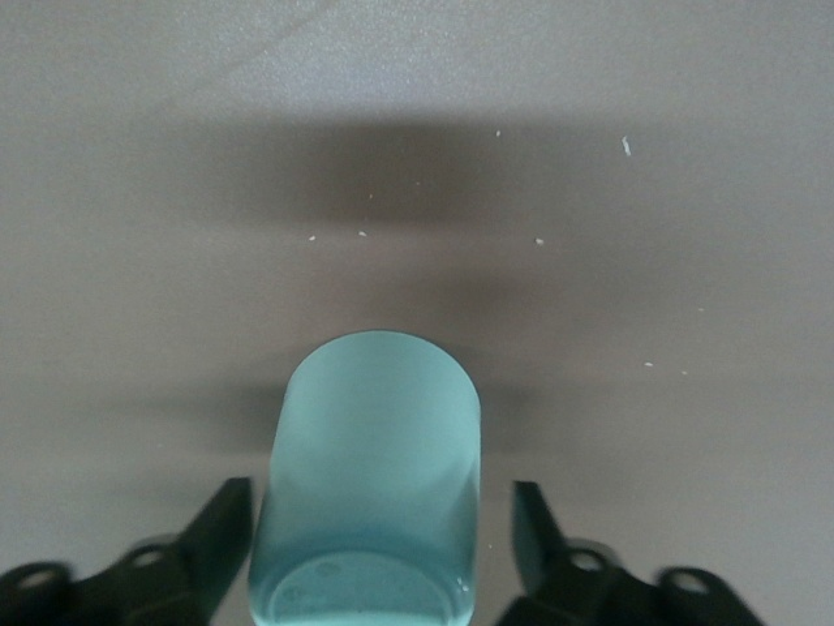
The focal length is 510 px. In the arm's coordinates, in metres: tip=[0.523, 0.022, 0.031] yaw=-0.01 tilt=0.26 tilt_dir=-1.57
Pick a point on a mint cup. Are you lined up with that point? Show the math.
Mint cup: pixel (366, 534)
Going straight down, the gripper lands at: (391, 432)
Error right in the picture ≈ -0.001 m
Error up in the picture ≈ 0.030 m (measured in the arm's xy plane; from this camera angle, the point appears below the landing spot)
Picture right, in the arm's axes = (cos(yaw), sin(yaw)) = (cos(-0.01), sin(-0.01)) = (1.000, -0.010)
Picture up, in the arm's axes = (-sin(yaw), cos(yaw)) = (0.010, 1.000)
Move = error right × picture right + error up × picture up = -0.001 × (1.000, -0.010) + 0.030 × (0.010, 1.000) = (-0.001, 0.030) m
Target = tip + move = (0.523, 0.022) + (-0.001, 0.030) = (0.522, 0.052) m
Distance to move = √((-0.001)² + 0.030²) = 0.030 m
Lined up (within 0.02 m)? 0.030 ≥ 0.02, so no
